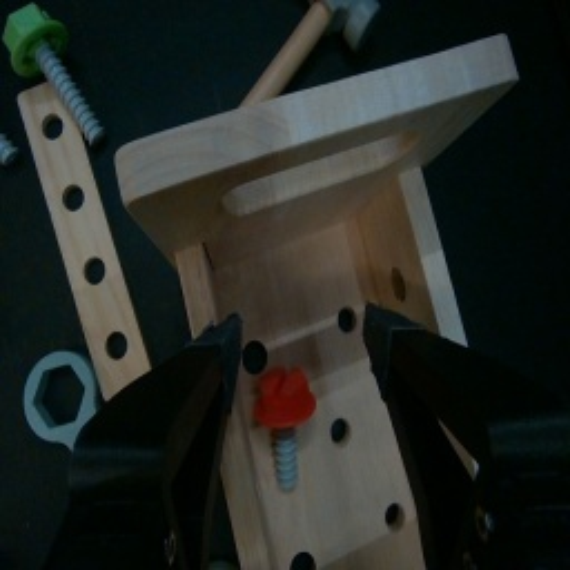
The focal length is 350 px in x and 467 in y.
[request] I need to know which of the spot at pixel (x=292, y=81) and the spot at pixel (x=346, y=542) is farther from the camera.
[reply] spot at pixel (x=292, y=81)
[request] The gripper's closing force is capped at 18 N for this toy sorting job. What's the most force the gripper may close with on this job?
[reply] The gripper may close with at most 18 N.
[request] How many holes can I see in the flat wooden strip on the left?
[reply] There are four holes in the wooden strip.
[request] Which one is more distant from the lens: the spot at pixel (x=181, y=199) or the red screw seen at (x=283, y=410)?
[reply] red screw seen at (x=283, y=410)
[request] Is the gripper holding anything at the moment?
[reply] No, its jaws are open and it isn't holding anything.
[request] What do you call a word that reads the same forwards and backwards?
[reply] A palindrome
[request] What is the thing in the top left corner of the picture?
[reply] It is a toy screw with a green head and a grey threaded shaft.
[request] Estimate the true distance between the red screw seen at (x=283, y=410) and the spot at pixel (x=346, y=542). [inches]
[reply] 3.0
